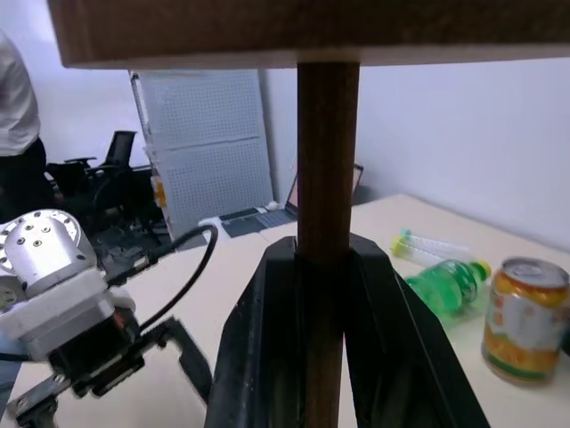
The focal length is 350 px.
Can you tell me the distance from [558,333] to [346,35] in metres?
0.391

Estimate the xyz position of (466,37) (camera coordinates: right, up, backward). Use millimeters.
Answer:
(27, 26, -50)

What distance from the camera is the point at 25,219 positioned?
0.239 m

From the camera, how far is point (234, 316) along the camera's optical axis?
67 mm

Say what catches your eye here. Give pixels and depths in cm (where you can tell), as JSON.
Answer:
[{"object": "person", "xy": [13, 99]}, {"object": "rod", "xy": [327, 160], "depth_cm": 7.2}]

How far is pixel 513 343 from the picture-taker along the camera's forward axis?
0.335 meters

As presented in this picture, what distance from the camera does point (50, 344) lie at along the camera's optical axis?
18.2cm

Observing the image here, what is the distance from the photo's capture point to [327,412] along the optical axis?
94 millimetres

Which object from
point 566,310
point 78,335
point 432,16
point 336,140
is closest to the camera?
point 432,16

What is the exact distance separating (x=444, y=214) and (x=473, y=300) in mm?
312

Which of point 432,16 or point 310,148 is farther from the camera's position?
point 310,148

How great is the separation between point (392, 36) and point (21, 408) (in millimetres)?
264

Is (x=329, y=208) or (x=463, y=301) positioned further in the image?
(x=463, y=301)

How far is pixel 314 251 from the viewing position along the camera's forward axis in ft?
0.259

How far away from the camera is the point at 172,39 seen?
0.170ft

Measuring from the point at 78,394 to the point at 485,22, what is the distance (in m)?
0.266

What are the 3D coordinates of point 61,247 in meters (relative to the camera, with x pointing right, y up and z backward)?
(-0.143, -0.022, -0.228)

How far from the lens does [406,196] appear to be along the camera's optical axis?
840 millimetres
